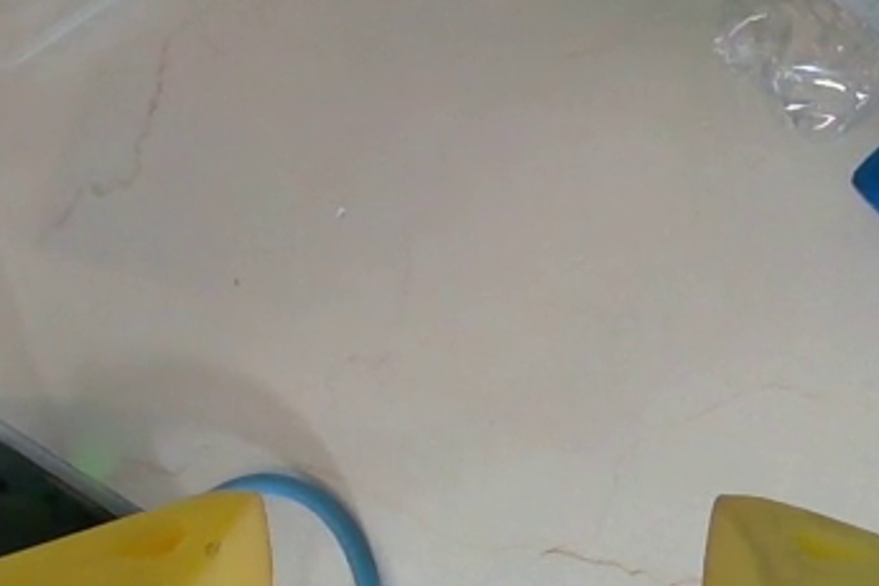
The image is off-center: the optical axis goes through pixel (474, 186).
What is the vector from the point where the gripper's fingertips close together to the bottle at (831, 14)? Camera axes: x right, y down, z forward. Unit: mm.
109, -87, 215
